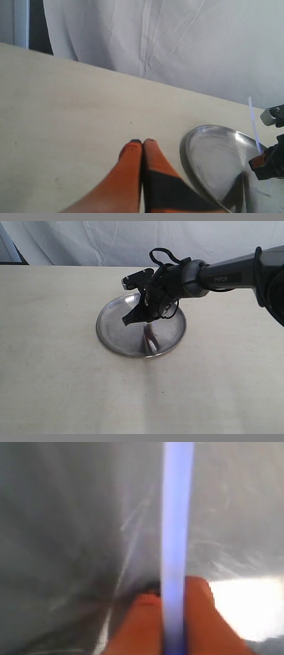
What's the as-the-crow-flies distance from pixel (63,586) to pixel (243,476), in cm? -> 7.7 cm
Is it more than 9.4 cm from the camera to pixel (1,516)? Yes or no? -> yes
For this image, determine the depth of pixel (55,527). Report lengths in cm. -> 14.1 cm
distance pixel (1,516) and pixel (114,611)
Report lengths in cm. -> 5.1 cm
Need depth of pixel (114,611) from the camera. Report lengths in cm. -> 14.1 cm
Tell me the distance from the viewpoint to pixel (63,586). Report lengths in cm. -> 14.0 cm
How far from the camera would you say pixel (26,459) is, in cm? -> 14.1 cm
